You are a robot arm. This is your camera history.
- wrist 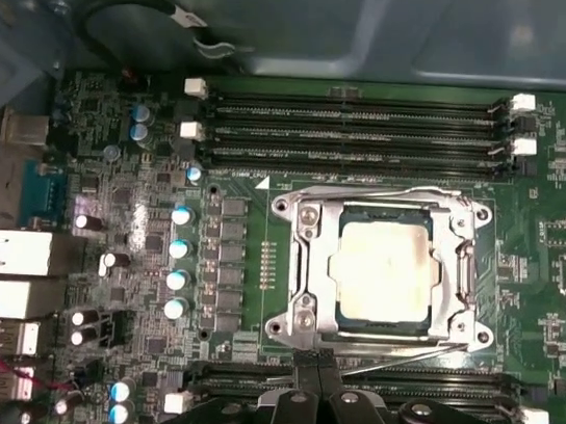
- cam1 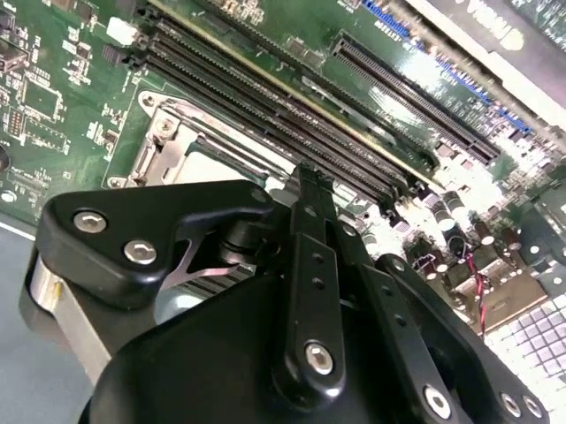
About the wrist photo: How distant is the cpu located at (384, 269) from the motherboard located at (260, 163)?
About 7.3 cm.
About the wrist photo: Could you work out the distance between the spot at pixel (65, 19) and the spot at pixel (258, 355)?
About 15.7 cm.
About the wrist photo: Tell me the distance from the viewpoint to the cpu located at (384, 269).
About 18.1 cm.
